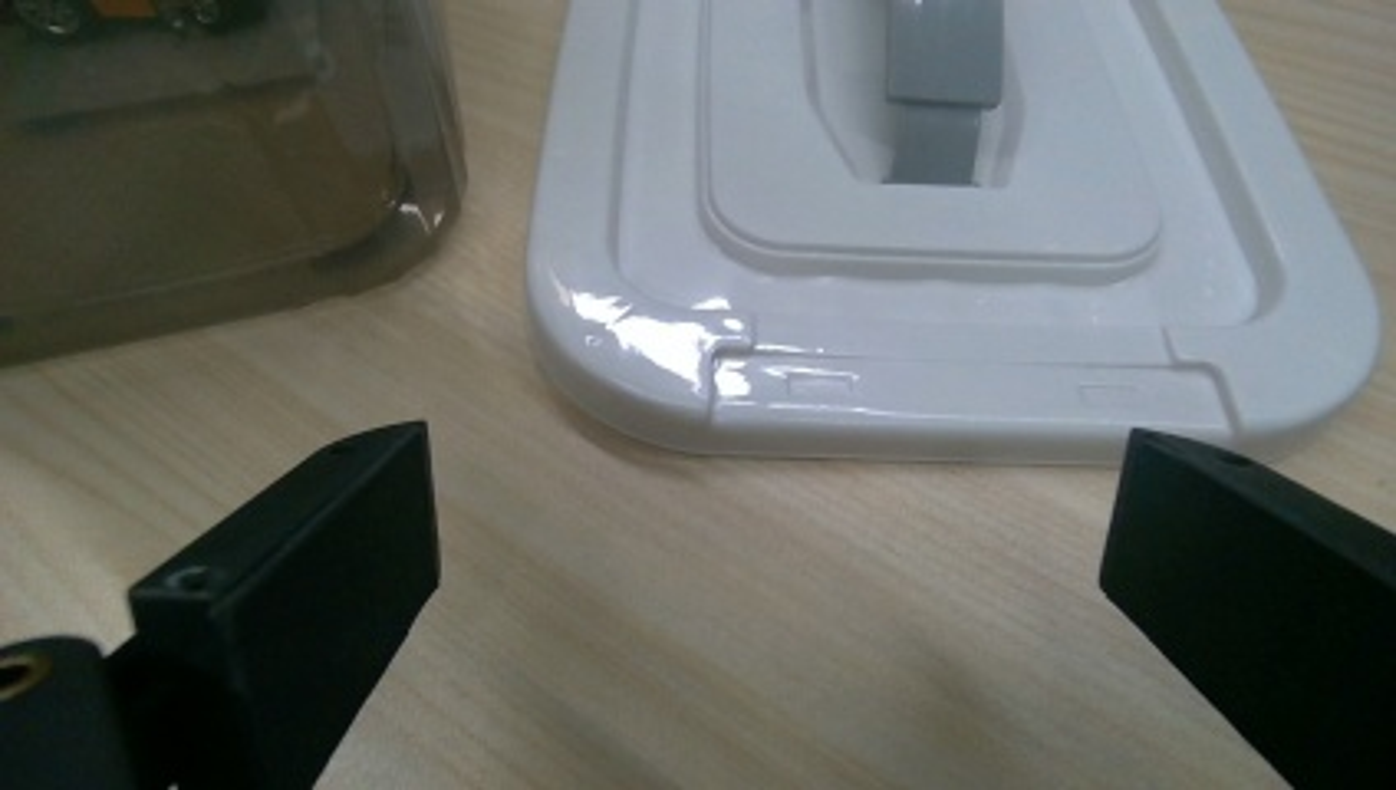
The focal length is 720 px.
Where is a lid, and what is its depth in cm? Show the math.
Position in the image: (959, 248)
Edges: (531, 232), (1341, 232)
Size in pixels = 1341 - 531 = 810 px
Real size ≈ 16.7 cm
Depth = focal length × real size / size in pixels = 720 × 16.7 / 810 = 14.8 cm
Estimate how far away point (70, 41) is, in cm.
19.1
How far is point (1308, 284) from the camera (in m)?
0.140
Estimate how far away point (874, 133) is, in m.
0.163
